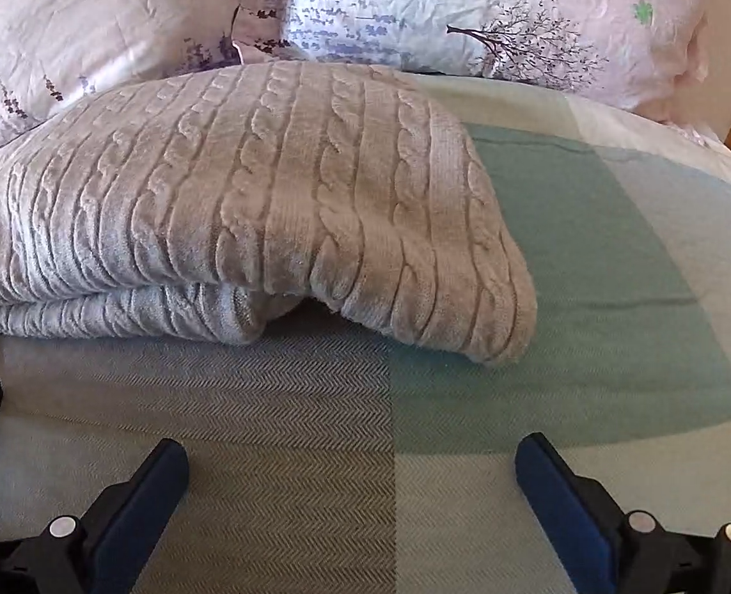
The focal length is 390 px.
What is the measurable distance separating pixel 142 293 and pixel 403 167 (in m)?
0.105

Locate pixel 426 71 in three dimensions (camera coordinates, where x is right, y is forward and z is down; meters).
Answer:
(0.056, 0.307, -0.202)

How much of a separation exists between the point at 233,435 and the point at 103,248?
7.5 cm

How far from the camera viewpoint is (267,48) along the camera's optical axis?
0.995ft

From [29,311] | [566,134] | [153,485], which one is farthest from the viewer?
[566,134]

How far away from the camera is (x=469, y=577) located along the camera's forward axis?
8.8 centimetres

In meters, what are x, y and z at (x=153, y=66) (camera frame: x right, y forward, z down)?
(-0.186, 0.273, -0.214)

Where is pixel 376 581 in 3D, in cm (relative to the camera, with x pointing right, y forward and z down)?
(0.4, 8.9, 7.9)

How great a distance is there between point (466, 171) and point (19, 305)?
0.667 feet

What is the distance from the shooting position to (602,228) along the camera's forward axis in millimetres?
186

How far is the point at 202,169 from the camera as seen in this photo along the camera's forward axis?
4.83 inches

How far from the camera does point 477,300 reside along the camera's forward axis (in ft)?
0.385

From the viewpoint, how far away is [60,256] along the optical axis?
10.8cm

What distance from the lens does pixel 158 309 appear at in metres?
0.122

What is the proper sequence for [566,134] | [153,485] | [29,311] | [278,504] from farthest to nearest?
[566,134], [29,311], [278,504], [153,485]

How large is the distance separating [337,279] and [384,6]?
283mm

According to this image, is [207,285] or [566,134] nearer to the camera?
[207,285]

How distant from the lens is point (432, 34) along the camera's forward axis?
0.909ft

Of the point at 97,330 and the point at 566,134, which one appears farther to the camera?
the point at 566,134

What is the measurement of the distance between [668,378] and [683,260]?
9.8 centimetres

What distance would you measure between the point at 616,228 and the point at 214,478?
0.742 ft

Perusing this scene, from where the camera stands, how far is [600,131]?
0.269 m
